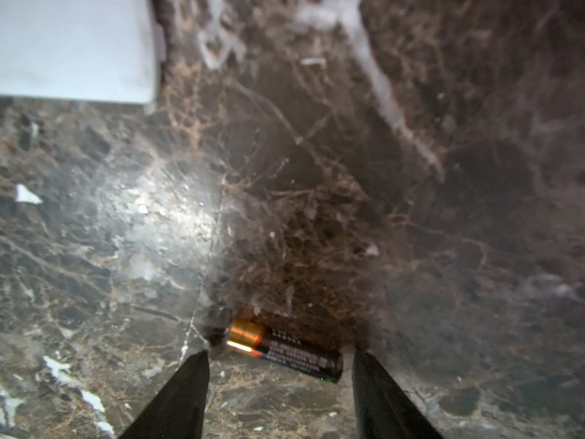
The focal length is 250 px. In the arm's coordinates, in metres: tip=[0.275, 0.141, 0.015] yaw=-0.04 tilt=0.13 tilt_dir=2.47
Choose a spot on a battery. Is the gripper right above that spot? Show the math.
Battery: pixel (258, 340)
Spot straight below the gripper: (277, 357)
Offset right in the picture ≈ -0.005 m
Offset up in the picture ≈ 0.017 m
Picture right, in the arm's axes = (cos(yaw), sin(yaw)) = (cos(-0.04), sin(-0.04)) = (0.999, -0.040)
Picture up, in the arm's axes = (-sin(yaw), cos(yaw)) = (0.040, 0.999)
Move = offset right * picture right + offset up * picture up = -0.005 * (0.999, -0.040) + 0.017 * (0.040, 0.999) = (-0.004, 0.017) m
New position = tip + move = (0.275, 0.141) + (-0.004, 0.017) = (0.271, 0.158) m
Distance to move = sqrt((-0.004)^2 + 0.017^2) = 0.017 m
Lined up (within 0.02 m)? 0.017 < 0.02, so yes
